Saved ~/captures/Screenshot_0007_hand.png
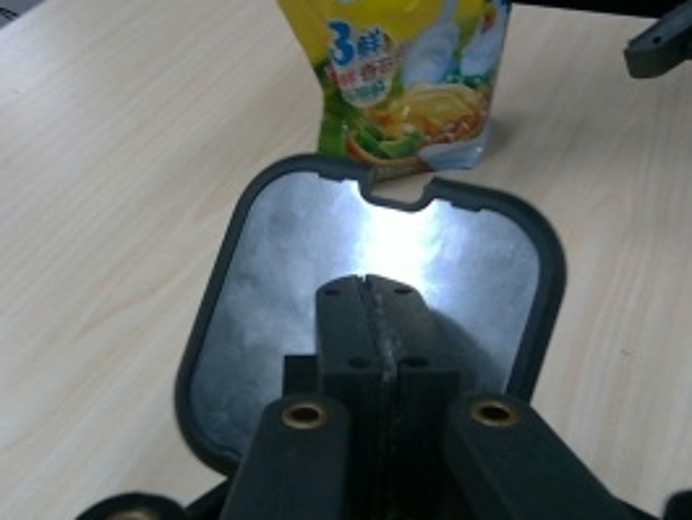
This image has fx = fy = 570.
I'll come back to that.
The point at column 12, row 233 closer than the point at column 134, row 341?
no
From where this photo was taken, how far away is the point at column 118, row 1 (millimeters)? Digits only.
522
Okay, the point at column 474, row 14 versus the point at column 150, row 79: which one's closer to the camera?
point at column 474, row 14
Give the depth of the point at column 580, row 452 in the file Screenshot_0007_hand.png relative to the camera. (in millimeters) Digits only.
206
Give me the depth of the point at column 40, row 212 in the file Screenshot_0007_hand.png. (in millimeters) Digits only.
331
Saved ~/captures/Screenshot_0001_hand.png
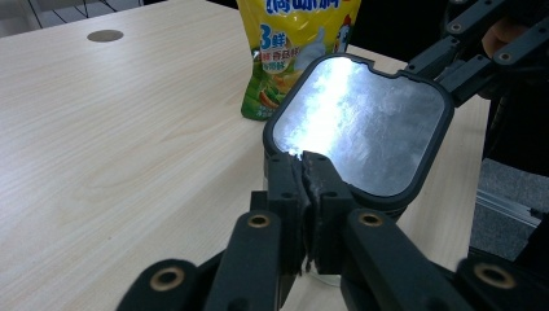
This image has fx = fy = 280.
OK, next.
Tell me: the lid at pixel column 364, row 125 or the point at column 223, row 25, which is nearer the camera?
lid at pixel column 364, row 125
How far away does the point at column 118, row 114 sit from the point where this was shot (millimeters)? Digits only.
287
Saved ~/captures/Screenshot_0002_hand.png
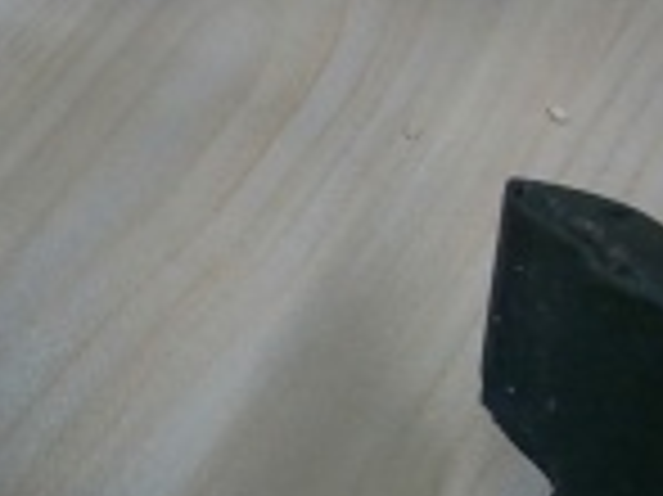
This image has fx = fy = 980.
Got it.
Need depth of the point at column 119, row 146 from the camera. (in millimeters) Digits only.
133
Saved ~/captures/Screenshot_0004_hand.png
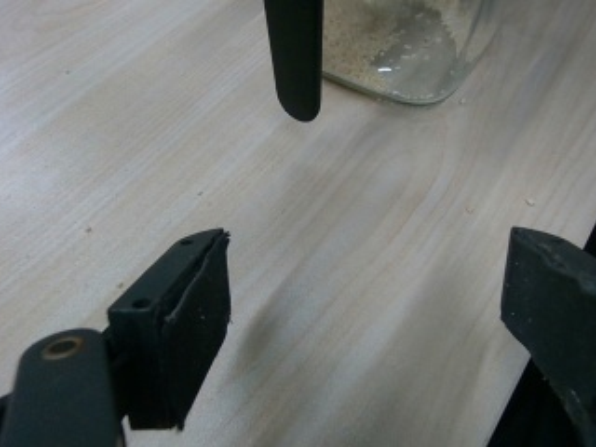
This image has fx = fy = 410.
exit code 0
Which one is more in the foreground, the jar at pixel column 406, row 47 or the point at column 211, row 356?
point at column 211, row 356
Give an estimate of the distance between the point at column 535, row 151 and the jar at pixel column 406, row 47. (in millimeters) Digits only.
69
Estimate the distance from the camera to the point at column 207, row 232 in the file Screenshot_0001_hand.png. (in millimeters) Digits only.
199
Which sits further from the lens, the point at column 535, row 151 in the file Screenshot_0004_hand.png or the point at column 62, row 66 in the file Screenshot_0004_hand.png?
point at column 62, row 66 in the file Screenshot_0004_hand.png
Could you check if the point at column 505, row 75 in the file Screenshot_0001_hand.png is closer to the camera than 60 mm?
no
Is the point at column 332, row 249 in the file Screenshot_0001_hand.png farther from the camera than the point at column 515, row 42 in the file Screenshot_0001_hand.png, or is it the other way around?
point at column 515, row 42 in the file Screenshot_0001_hand.png
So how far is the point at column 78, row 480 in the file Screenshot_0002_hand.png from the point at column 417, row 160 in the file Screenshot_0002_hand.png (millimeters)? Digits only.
62
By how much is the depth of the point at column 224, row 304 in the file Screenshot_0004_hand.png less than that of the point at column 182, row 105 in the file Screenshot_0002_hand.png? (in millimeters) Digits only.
41
